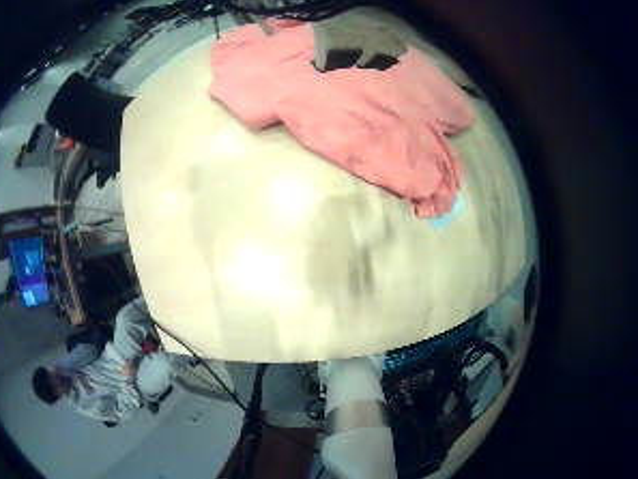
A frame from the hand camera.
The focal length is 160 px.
Q1. How far back from the lens is the surface at x=252, y=149? Roughly is fine.
A1. Approximately 211 mm

Q2. Roughly how much farther back than the surface at x=368, y=385 is the surface at x=108, y=239? Roughly is fine.
A2. Approximately 568 mm

Q3. How distant is the surface at x=338, y=144 from the surface at x=368, y=385? Roughly is fine.
A3. Approximately 329 mm

Q4. Where along the depth axis is the surface at x=338, y=144, counting from the camera? Roughly is fine.
A4. Approximately 209 mm

